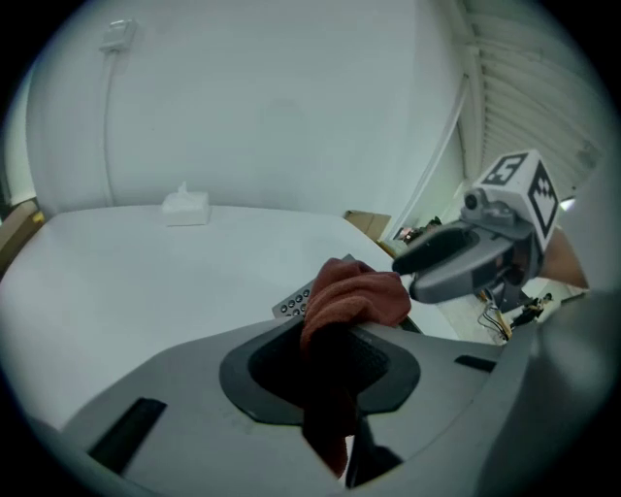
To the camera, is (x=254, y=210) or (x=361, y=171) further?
(x=361, y=171)

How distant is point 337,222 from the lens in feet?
1.80

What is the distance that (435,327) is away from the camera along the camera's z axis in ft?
0.82

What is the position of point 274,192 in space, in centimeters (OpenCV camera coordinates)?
(-14.9, -20.9, 54.2)

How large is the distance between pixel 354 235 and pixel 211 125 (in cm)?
57.2

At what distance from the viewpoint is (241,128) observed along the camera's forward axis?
343mm

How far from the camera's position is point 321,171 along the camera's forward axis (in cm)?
59.1

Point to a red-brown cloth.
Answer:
(355,296)

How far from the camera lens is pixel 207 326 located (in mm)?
156

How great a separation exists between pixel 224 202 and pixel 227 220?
0.17 meters

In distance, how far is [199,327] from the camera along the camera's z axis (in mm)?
151

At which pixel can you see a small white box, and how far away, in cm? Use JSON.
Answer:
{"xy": [183, 207], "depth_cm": 25.1}

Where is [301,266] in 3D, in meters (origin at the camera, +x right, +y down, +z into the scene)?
(-0.024, 0.043, 0.307)

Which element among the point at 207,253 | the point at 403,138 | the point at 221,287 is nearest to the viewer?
the point at 221,287

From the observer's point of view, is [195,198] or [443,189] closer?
[195,198]

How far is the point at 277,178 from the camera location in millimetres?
513

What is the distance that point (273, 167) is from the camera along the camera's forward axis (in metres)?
0.48

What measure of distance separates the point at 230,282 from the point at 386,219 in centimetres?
126.6

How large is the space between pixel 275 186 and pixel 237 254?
354mm
